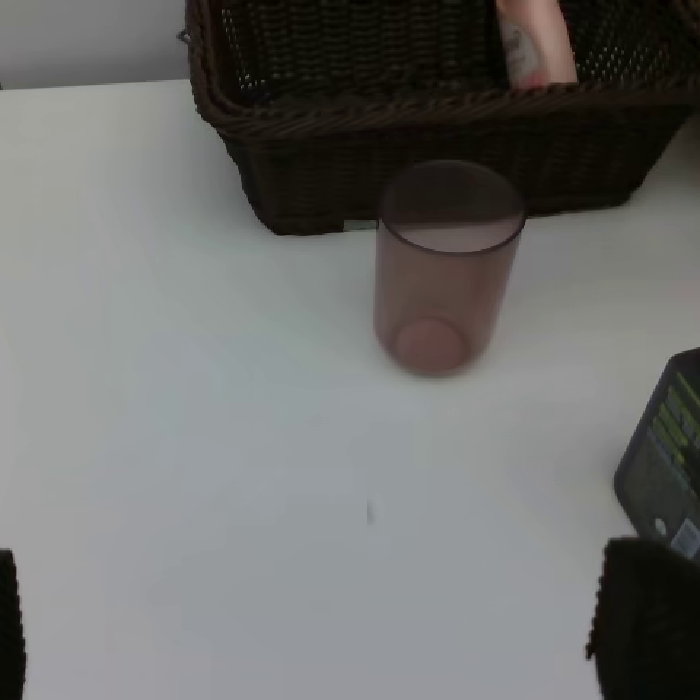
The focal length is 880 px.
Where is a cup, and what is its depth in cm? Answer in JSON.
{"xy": [446, 271], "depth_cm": 40.9}
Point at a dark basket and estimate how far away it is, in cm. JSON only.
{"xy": [318, 175], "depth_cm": 51.0}
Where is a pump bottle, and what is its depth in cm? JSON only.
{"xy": [689, 467], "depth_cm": 36.3}
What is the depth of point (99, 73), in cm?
70.3
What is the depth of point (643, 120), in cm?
49.4
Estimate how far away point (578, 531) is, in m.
0.42
